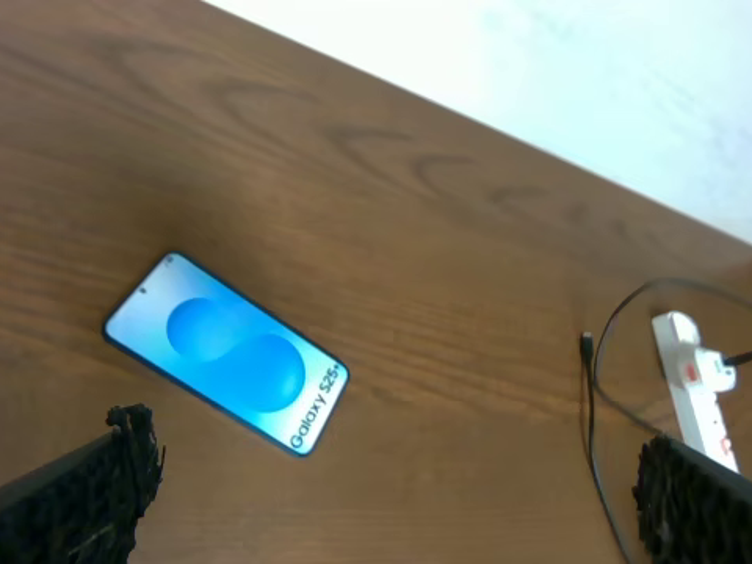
Operator: Suppose the lens is sharp at the distance of the white adapter. Is the phone blurry from being in front of the focus or behind the focus?
Robot: in front of the focus
Operator: If a grayscale depth render shows close things white and distant things black, which would be whiter, the white adapter or the phone?
Robot: the phone
Operator: If the camera had to dodge the white adapter, which way should it dodge, right or left?
Robot: left
Operator: Is the phone lost if only the right half of the frame is kept?
Robot: yes
Operator: Is it wrong to say the phone isn't to the right of the white adapter?
Robot: no
